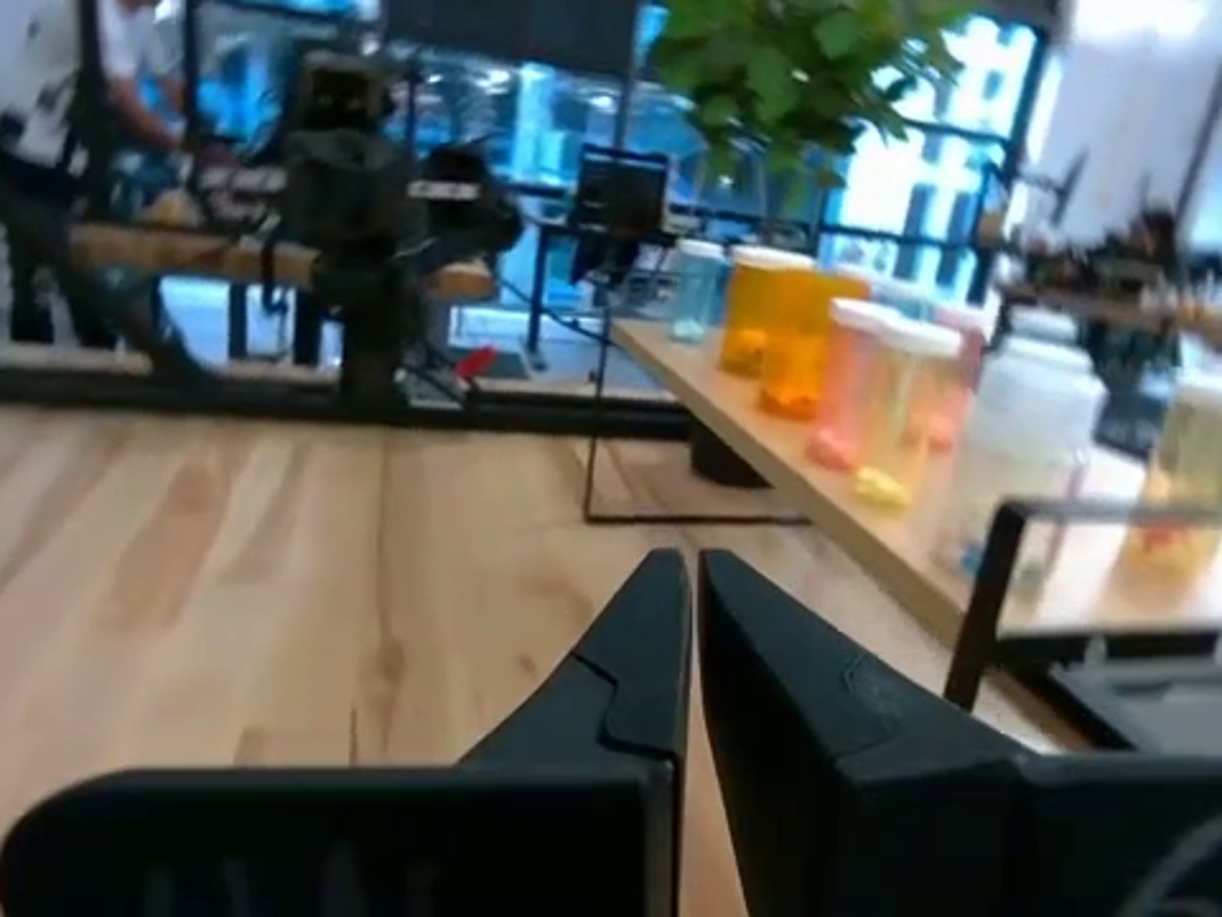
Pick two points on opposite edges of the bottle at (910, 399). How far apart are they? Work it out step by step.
Real size ≈ 6.3 cm
Edges: (887, 506), (927, 324)
Apparent size = √((927 − 887)² + (506 − 324)²) = 186 px
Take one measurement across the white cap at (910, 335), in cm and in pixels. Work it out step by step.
Real size ≈ 2.7 cm
Edges: (879, 329), (961, 346)
Apparent size = √((961 − 879)² + (346 − 329)²) = 84 px
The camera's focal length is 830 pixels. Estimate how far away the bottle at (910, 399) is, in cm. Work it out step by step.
Distance from the camera = focal length × real size / apparent size = 830 × 6.3 / 186 = 28.1 cm
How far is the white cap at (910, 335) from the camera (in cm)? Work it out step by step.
Distance from the camera = focal length × real size / apparent size = 830 × 2.7 / 84 = 26.7 cm
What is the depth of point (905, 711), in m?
0.064
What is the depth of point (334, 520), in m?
0.546
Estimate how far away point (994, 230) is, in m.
4.387
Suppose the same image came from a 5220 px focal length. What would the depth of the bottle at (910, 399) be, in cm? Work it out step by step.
Distance from the camera = focal length × real size / apparent size = 5220 × 6.3 / 186 = 176.8 cm
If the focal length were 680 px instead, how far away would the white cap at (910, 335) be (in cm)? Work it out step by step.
Distance from the camera = focal length × real size / apparent size = 680 × 2.7 / 84 = 21.9 cm
